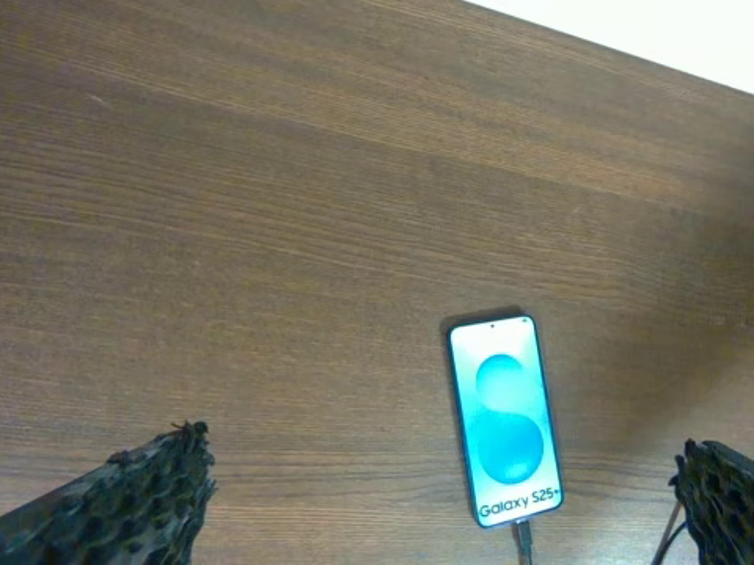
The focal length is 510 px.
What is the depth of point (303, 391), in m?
0.37
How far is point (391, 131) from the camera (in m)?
0.41
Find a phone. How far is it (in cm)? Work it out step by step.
Location: (508, 433)
Edges: (491, 321), (520, 518)
Size in the image = √((520 - 491)² + (518 - 321)²) = 199 px
Real size ≈ 15.6 cm
Distance = focal length · real size / size in the image = 510 · 15.6 / 199 = 40.0 cm
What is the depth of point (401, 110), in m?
0.42
